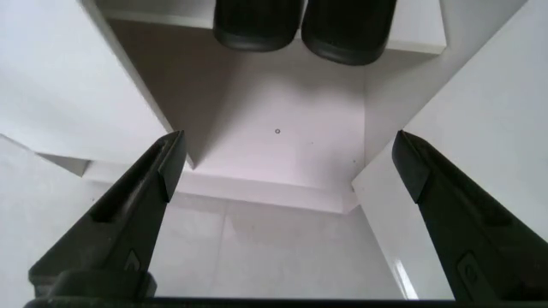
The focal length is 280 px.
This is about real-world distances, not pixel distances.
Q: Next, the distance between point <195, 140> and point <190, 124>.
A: Somewhere around 0.032 m.
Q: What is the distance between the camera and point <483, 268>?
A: Roughly 0.073 m.
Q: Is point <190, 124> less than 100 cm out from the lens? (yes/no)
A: Yes
